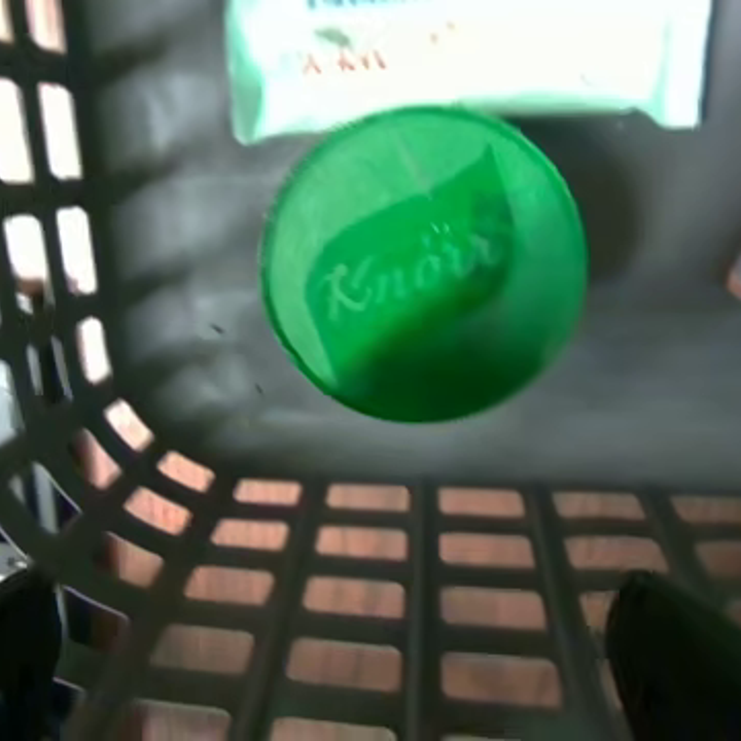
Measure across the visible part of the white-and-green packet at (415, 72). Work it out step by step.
Real size: about 13.0 cm
Endpoints: (229, 72), (702, 72)
Apparent size = 702 - 229 = 473 px
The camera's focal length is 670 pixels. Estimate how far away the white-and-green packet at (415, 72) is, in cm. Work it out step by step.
Distance from the camera = focal length * real size / apparent size = 670 * 13.0 / 473 = 18.4 cm
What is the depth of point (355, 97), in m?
0.18
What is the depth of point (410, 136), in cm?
12.8
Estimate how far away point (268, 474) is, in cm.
23.2
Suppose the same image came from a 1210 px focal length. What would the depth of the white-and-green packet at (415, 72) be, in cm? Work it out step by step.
Distance from the camera = focal length * real size / apparent size = 1210 * 13.0 / 473 = 33.3 cm
